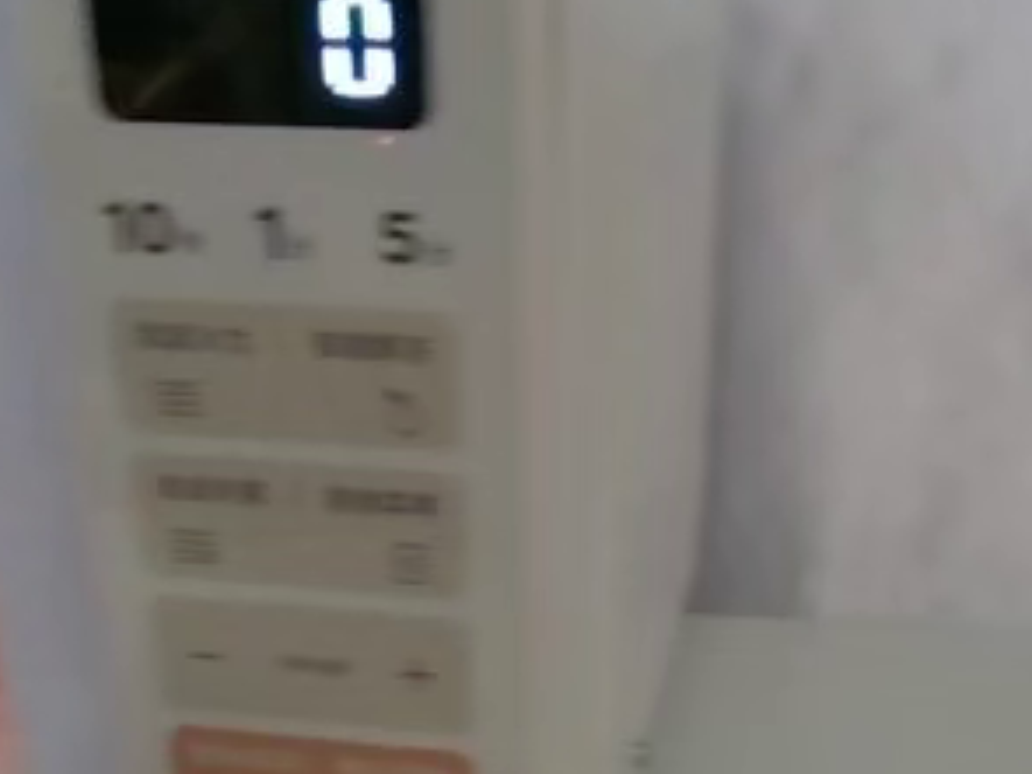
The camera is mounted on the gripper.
<question>What is the real-world size of the button near (243, 660) at its longest (centimetres)? Round it. Write numbers in words.</question>
<answer>Six centimetres.</answer>
<question>please estimate depth for the button near (243, 660)
(Unit: centimetres) Round it. Write numbers in words.</question>
<answer>Twenty-five centimetres.</answer>
